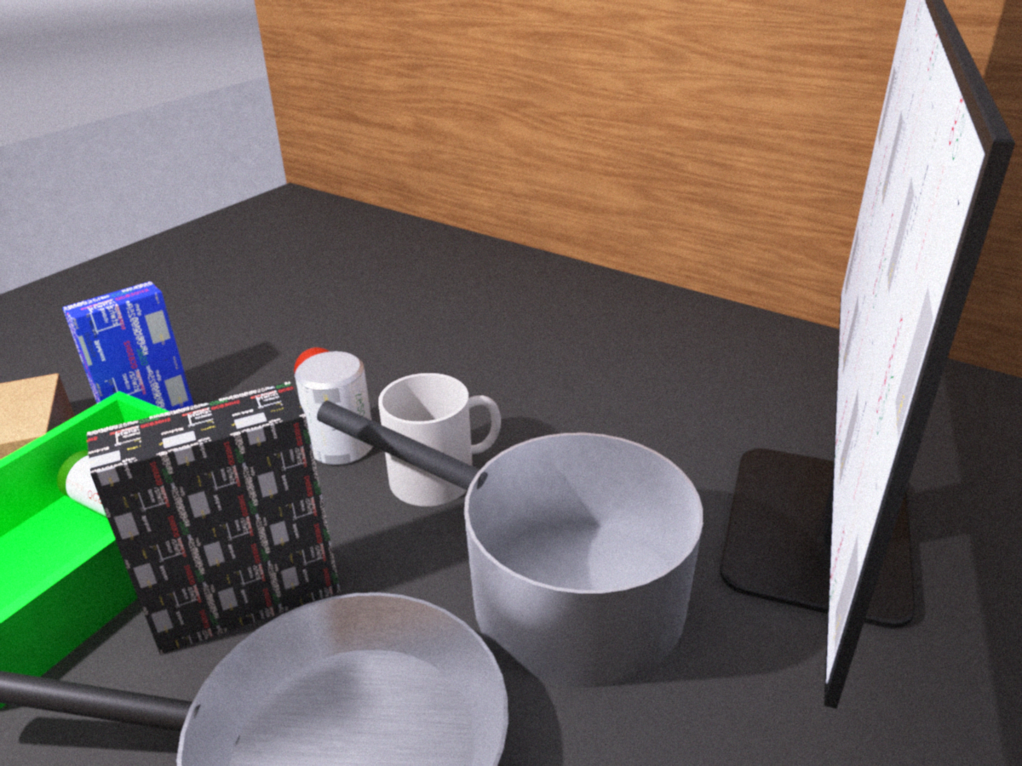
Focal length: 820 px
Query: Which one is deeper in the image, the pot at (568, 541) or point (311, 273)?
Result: point (311, 273)
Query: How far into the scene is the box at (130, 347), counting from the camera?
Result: 93.1 centimeters
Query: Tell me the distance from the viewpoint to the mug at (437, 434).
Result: 82.3 centimeters
